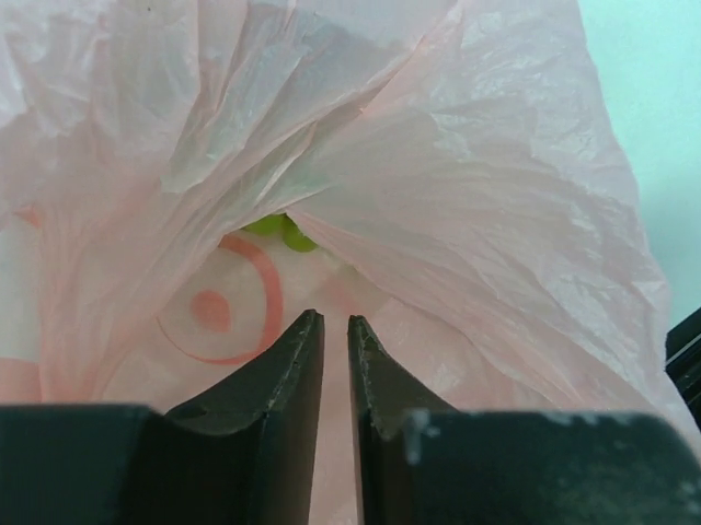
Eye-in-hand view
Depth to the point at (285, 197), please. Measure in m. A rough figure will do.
About 0.23 m.

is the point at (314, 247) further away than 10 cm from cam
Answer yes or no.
Yes

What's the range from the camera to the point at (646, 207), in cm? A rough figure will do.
It's roughly 31 cm from the lens.

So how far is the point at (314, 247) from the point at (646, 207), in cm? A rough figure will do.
I get 22 cm.

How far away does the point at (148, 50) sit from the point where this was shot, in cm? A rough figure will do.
It's 22 cm away.

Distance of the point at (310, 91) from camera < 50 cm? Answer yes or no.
Yes

